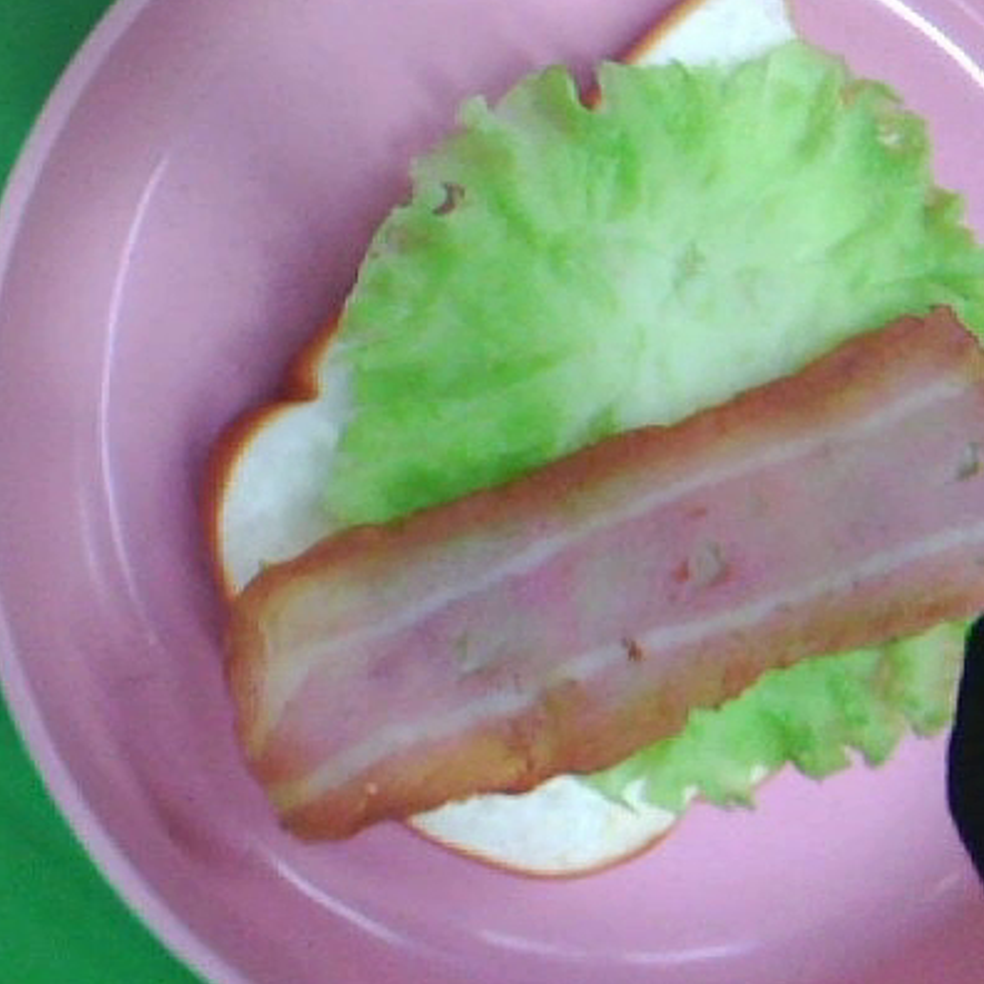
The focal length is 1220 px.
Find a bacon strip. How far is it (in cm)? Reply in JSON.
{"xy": [503, 639], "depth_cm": 18.4}
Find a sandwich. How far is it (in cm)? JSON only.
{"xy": [657, 460], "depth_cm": 18.8}
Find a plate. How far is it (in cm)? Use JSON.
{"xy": [209, 170], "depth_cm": 19.7}
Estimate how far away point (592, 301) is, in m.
0.19
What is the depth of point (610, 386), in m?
0.19
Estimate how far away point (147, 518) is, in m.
0.20
